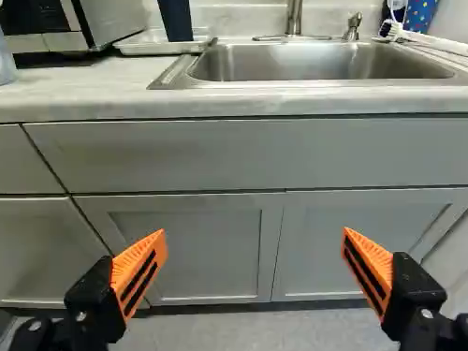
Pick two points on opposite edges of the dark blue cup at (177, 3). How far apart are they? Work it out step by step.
True size ~ 7.7 cm
Edges: (158, 5), (188, 2)
Size in the image = sqrt((188 - 158)**2 + (5 - 2)**2) = 30 px
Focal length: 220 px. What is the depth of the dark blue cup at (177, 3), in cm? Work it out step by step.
Depth = focal length * true size / size in the image = 220 * 7.7 / 30 = 56.5 cm
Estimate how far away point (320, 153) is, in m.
0.42
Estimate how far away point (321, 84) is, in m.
0.38
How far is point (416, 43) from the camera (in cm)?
66.1
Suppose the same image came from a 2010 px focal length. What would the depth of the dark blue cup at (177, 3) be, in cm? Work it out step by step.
Depth = focal length * true size / size in the image = 2010 * 7.7 / 30 = 515.9 cm
